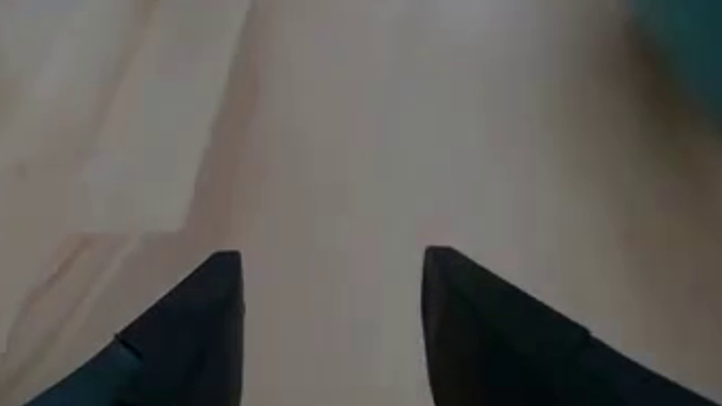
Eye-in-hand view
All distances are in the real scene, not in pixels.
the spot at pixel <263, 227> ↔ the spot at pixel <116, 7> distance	6.2 inches
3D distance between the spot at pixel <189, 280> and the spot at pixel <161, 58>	7.6 inches
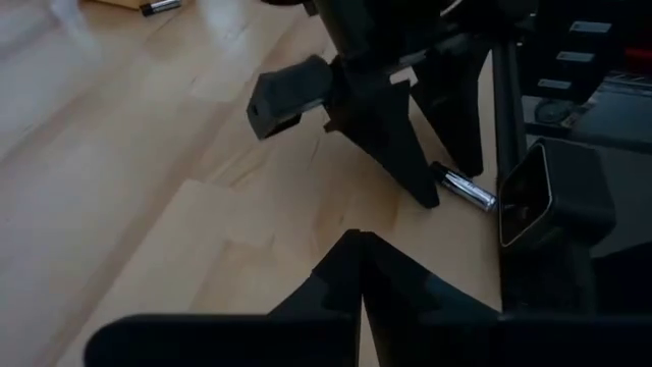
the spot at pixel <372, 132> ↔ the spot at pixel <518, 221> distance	3.3 inches
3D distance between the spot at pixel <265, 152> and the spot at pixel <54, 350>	6.0 inches
